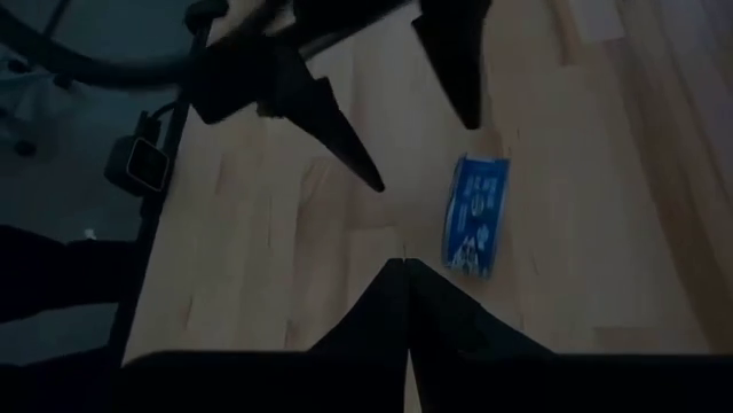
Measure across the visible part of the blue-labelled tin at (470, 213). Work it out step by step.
True span ≈ 3.3 cm
Opposite edges: (447, 210), (500, 219)
Span in pixels = √((500 − 447)² + (219 − 210)²) = 54 px
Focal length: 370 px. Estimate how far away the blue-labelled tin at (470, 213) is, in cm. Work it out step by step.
Depth = focal length × true span / span in pixels = 370 × 3.3 / 54 = 22.6 cm
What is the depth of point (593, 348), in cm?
26.0
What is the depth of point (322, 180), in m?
0.358
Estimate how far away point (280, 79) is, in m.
0.162
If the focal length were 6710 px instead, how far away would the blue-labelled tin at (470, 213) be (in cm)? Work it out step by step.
Depth = focal length × true span / span in pixels = 6710 × 3.3 / 54 = 410.1 cm
